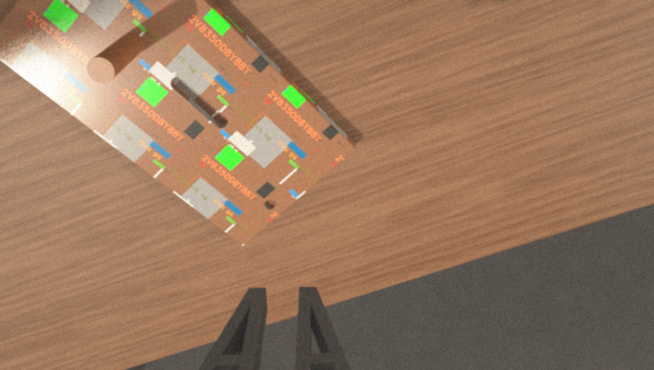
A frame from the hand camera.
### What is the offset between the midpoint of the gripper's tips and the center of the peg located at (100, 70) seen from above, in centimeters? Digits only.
8.3

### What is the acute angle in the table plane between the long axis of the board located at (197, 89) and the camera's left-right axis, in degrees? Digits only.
47

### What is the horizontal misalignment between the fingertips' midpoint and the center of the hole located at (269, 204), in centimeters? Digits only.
6.2

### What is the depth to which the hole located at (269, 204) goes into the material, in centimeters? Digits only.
0.4

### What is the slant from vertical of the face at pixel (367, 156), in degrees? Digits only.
90

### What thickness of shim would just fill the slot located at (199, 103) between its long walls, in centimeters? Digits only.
0.8

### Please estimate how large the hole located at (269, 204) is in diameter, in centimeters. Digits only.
0.7

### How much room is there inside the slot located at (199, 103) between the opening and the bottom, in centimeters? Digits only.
0.6

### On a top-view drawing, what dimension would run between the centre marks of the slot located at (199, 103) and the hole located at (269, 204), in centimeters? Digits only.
7.3

